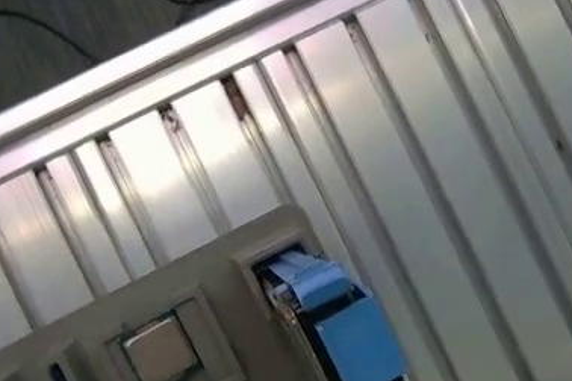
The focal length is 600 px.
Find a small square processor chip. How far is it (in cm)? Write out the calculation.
Position in the image: (161, 351)
Opposite edges: (133, 368), (188, 339)
Span in pixels = √((188 − 133)² + (368 − 339)²) = 62 px
Actual span ≈ 3.3 cm
Depth = focal length × actual span / span in pixels = 600 × 3.3 / 62 = 31.9 cm
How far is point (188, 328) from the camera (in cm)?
32.7
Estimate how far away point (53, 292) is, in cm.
34.3
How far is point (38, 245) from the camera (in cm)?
34.4
